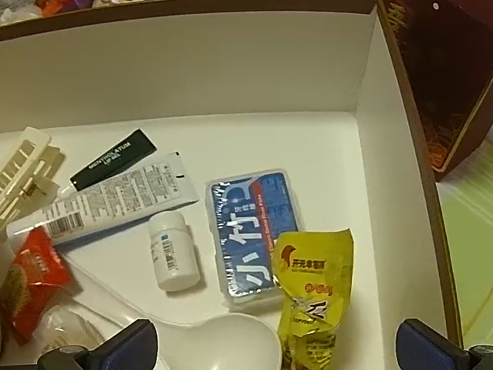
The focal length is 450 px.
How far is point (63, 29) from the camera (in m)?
0.249
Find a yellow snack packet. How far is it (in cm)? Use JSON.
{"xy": [311, 263], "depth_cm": 22.9}
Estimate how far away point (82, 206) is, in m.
0.287
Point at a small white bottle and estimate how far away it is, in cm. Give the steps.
Pixel: (171, 245)
Edge pixels: (163, 211), (181, 290)
Size in pixels = √((181 − 163)² + (290 − 211)²) = 81 px
True size ≈ 5.2 cm
Distance = focal length × true size ÷ size in pixels = 450 × 5.2 ÷ 81 = 28.9 cm
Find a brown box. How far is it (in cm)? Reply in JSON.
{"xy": [465, 27], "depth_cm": 22.5}
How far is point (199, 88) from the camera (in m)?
0.312
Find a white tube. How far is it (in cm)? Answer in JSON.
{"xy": [158, 185], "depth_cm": 30.8}
